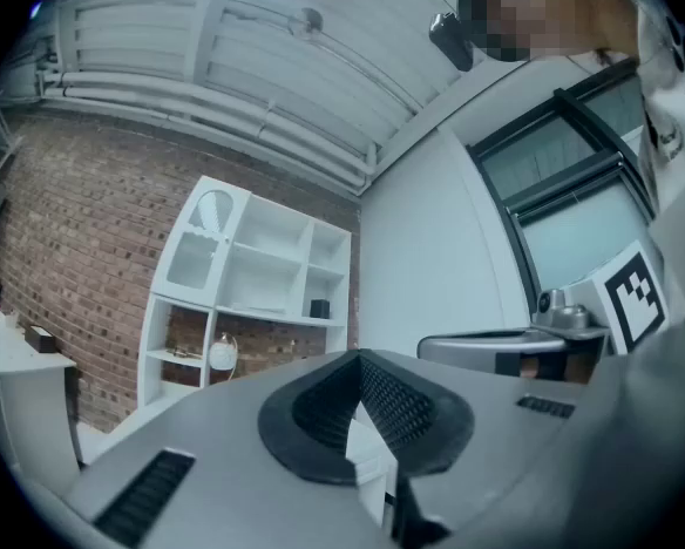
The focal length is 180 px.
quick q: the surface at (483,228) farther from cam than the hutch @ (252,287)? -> no
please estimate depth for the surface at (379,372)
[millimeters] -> 86 mm
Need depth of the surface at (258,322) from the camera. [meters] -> 1.046 m
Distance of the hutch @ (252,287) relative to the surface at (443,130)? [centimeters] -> 175.8 cm
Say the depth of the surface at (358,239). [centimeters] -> 167.5 cm
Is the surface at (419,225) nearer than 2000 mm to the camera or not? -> yes
